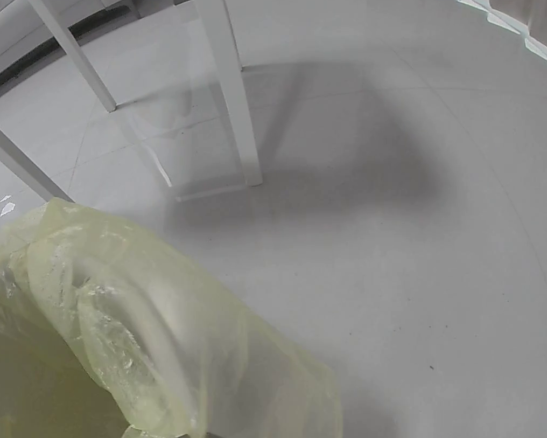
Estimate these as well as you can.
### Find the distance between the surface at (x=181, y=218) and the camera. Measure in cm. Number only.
42.7

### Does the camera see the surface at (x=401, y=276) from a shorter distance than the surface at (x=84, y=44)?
yep

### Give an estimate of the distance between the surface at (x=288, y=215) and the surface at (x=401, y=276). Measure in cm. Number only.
17.1

